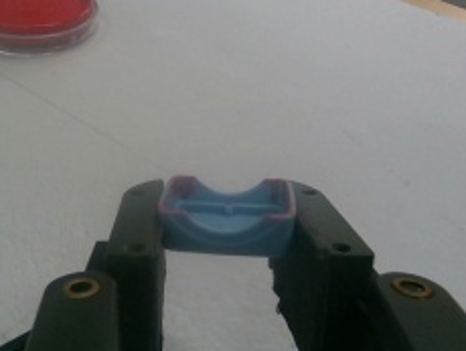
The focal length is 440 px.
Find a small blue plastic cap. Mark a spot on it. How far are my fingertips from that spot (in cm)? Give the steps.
Where the fingertips would meet: at (214, 218), depth ≈ 11.2 cm
Small blue plastic cap: at (227, 222), depth ≈ 7.4 cm
Ahead = object depth - fingertip depth = 7.4 - 11.2 = -3.8 cm
Right of the fingertips ≈ -0.1 cm
Down from the fingertips ≈ -0.2 cm
Straight-line distance = sqrt(ahead^2 + right^2 + down^2) = sqrt((-3.8)^2 + (-0.1)^2 + (-0.2)^2) = 3.8 cm
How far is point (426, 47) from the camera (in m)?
0.308
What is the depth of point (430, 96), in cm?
26.2
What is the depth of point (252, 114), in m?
0.229
